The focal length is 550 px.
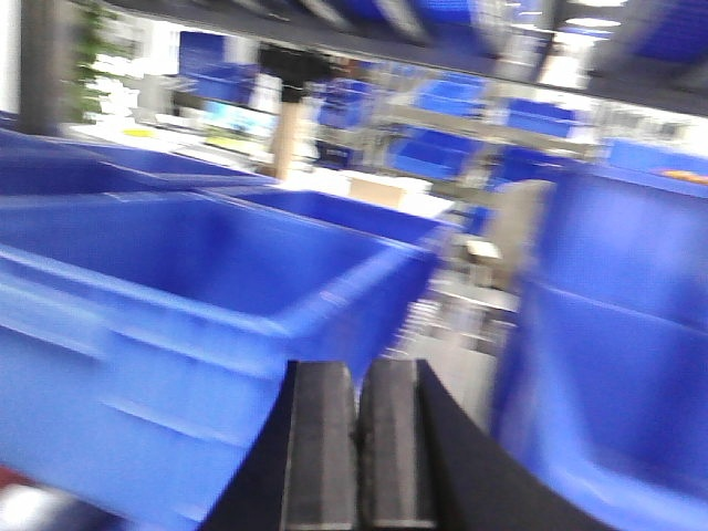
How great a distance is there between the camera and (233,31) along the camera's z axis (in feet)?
3.48

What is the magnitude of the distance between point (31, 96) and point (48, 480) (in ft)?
2.81

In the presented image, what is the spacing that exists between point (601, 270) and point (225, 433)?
1.558ft

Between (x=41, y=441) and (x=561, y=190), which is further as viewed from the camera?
(x=561, y=190)

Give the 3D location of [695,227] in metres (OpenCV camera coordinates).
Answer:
(0.363, -0.022, 0.583)

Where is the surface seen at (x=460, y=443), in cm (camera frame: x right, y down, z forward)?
(1.7, 3.1, 8.7)

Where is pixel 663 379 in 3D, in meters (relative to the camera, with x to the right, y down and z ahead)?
(0.338, 0.143, 0.597)

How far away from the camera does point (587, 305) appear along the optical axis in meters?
0.62

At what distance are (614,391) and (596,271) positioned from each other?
0.444ft

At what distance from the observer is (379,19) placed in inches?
37.57

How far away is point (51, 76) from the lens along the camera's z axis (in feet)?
3.28

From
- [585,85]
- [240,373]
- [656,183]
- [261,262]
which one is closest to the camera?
[240,373]

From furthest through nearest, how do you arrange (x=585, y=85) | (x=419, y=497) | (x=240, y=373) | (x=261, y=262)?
(x=585, y=85) > (x=261, y=262) > (x=240, y=373) > (x=419, y=497)

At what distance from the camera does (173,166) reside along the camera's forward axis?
3.672ft

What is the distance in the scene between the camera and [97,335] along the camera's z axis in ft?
1.11

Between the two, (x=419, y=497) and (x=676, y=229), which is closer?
(x=419, y=497)

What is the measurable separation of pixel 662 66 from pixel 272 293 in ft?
2.23

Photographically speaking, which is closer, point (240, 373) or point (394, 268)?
point (240, 373)

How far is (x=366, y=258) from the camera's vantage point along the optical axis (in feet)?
2.25

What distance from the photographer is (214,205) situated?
2.370 ft

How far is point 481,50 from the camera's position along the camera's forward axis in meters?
0.95

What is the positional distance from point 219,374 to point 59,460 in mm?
141

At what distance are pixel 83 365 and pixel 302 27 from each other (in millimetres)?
821
